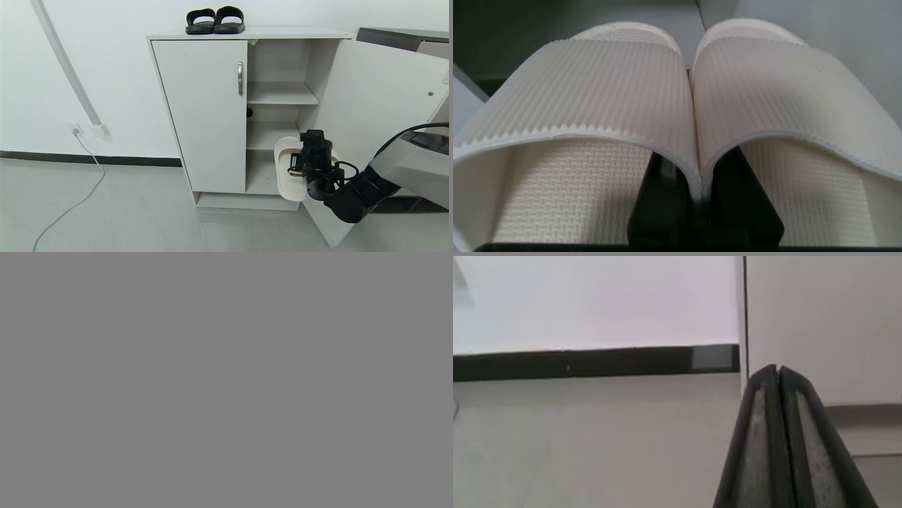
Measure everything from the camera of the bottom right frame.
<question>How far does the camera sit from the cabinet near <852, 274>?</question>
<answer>Approx. 57.5 centimetres.</answer>
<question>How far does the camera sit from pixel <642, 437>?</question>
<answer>Approx. 92.1 centimetres.</answer>
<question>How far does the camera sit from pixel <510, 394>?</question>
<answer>Approx. 106.2 centimetres.</answer>
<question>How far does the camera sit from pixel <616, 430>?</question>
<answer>Approx. 94.2 centimetres.</answer>
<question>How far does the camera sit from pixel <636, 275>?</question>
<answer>Approx. 92.4 centimetres.</answer>
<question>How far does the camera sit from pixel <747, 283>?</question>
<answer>Approx. 59.8 centimetres.</answer>
